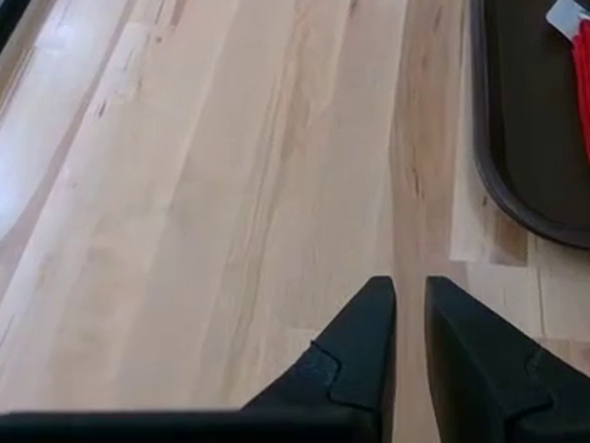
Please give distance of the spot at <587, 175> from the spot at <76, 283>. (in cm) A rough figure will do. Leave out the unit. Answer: 31
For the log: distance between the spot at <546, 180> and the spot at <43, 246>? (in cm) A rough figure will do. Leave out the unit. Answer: 31
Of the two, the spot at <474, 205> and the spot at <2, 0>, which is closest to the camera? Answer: spot at <474, 205>
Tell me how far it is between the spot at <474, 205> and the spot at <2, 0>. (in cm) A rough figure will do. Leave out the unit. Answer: 41
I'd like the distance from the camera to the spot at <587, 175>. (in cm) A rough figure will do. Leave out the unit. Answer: 30
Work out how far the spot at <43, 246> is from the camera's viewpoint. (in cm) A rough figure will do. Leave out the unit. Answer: 37
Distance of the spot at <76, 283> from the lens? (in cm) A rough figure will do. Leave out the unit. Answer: 35
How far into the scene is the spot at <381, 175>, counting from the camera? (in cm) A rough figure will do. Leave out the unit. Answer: 34
